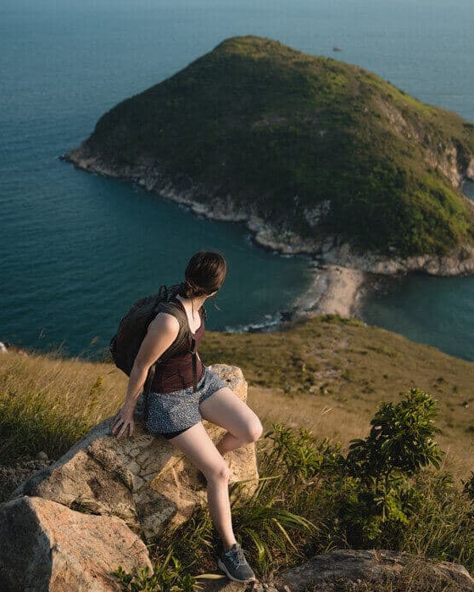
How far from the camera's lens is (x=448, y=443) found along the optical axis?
24.9 metres

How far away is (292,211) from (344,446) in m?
62.1

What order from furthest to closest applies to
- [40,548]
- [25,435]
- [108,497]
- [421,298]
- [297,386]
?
[421,298]
[297,386]
[25,435]
[108,497]
[40,548]

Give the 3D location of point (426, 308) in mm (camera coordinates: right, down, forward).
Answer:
(20614, 1331, 61485)

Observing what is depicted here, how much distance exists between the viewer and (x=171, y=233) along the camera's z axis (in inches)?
2876

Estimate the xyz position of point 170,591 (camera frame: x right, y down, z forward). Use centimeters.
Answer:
(-60, 265, 509)

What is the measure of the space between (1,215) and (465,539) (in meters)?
76.7

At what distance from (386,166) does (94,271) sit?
4232 cm

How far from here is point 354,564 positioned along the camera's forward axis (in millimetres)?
5840

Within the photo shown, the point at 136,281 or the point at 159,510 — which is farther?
the point at 136,281

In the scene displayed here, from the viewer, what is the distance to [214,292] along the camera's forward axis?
19.2 feet

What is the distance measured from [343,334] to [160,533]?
4610 centimetres

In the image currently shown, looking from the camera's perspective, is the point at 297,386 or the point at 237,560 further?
the point at 297,386

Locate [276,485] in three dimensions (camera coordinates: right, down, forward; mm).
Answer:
(483, 2342, 7016)

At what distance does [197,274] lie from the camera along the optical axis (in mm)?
5708

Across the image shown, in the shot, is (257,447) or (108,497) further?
(257,447)

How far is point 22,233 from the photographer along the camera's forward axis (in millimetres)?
70598

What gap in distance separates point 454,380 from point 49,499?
4282cm

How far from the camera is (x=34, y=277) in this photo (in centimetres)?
6116

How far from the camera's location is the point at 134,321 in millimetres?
5764

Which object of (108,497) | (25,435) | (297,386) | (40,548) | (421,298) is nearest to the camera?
(40,548)

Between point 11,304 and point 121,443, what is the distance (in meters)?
53.9

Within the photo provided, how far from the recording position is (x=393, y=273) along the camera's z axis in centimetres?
6696
